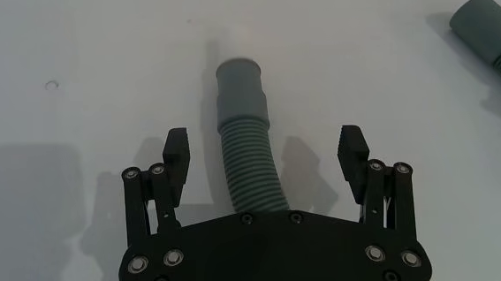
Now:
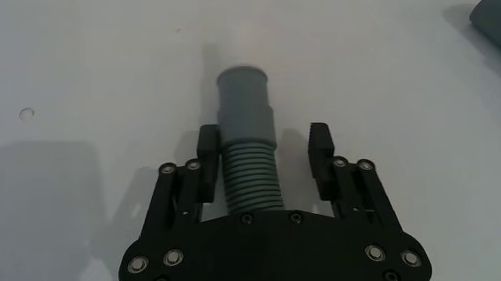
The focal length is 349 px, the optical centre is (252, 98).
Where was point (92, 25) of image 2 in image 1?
[119, 11]
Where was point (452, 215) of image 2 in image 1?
[422, 185]
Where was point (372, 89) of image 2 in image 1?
[360, 79]
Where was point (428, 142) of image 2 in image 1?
[406, 125]
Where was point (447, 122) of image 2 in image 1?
[423, 110]
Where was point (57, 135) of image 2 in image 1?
[86, 102]
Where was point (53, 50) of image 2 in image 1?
[84, 31]
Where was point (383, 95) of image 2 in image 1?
[369, 84]
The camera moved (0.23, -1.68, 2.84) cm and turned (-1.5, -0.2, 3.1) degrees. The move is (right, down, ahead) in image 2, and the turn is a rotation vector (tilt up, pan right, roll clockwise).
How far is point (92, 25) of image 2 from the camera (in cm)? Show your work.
Same point in image 1: (119, 11)
Lens distortion: small
With the camera's turn undone = (119, 11) rotated by (1.5, 0.2, -3.1) degrees = (115, 9)
Shift in x = 115 - 92 = 23 px
Pixels from centre = 115 - 252 = -137 px
Depth = (focal length * move right - pixels from centre * move ahead) / shift = (349 * 0.23 - (-137) * 2.84) / 23 = (80.27 - (-389.08)) / 23 = 469.35 / 23 = 20.4 cm
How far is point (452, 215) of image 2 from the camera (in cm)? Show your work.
Same point in image 1: (422, 185)
Lens distortion: small
With the camera's turn undone = (422, 185) rotated by (1.5, 0.2, -3.1) degrees = (427, 166)
Shift in y = 166 - 215 = -49 px
Pixels from centre = 166 - 98 = 68 px
Depth = (focal length * move down - pixels from centre * move ahead) / shift = (349 * (-1.68) - 68 * 2.84) / (-49) = (-586.32 - 193.12) / (-49) = -779.44 / (-49) = 15.9 cm
